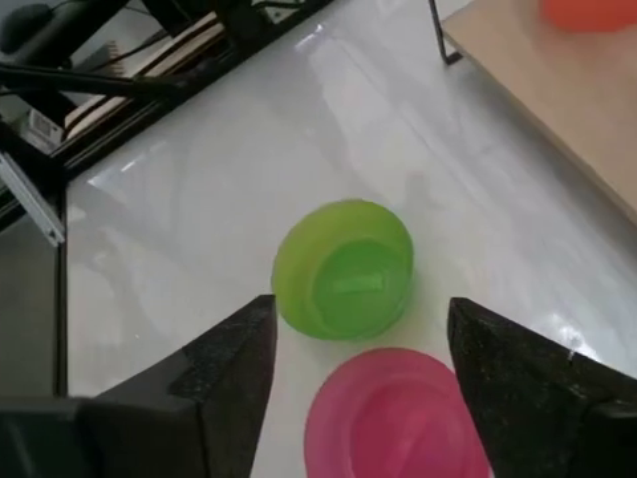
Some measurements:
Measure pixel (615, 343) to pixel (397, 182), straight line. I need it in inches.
8.6

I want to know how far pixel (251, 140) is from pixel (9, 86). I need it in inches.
13.1

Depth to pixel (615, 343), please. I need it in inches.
11.1

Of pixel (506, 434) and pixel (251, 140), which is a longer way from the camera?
pixel (251, 140)

